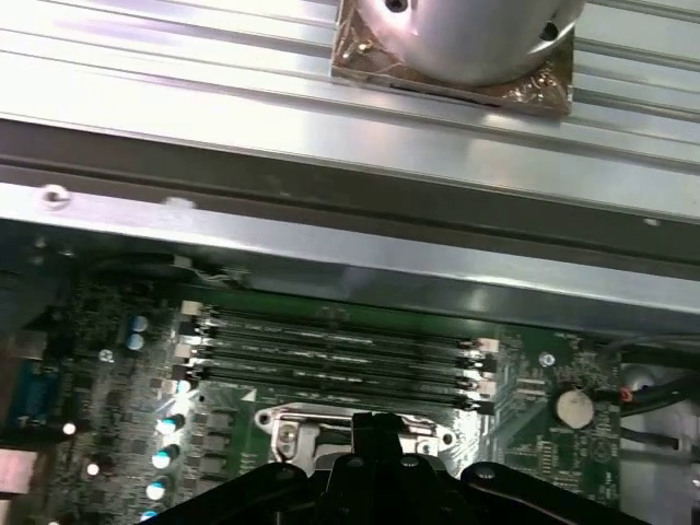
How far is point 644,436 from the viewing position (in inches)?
9.76

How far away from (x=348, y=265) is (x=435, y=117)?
0.742 feet

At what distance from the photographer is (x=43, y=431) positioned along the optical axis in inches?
7.96

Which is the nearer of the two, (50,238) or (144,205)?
(144,205)

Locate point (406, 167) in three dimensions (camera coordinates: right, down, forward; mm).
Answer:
(37, -62, 271)

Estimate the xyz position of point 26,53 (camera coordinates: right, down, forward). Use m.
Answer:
(-0.195, -0.130, 0.261)

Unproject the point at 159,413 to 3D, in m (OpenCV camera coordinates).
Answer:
(-0.093, 0.073, 0.214)

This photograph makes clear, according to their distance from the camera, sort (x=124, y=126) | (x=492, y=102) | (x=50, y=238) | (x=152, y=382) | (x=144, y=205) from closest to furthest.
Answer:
(x=144, y=205), (x=50, y=238), (x=152, y=382), (x=124, y=126), (x=492, y=102)

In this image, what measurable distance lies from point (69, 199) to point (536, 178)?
26.6 cm

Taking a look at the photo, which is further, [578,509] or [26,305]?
[26,305]

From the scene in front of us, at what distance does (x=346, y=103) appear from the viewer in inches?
10.90

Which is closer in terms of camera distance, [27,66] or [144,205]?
[144,205]

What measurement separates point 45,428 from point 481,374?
0.214 m

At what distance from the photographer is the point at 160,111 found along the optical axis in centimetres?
26.3

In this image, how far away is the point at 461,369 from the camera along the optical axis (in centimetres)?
22.7

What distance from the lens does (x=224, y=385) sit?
219mm

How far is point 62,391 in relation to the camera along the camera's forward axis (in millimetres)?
212

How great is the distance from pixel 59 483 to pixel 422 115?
28.4cm

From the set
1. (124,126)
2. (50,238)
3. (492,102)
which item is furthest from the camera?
(492,102)

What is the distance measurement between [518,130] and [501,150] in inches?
0.78

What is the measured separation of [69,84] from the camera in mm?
260

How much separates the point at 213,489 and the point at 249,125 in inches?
8.69

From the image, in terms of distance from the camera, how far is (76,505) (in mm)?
203
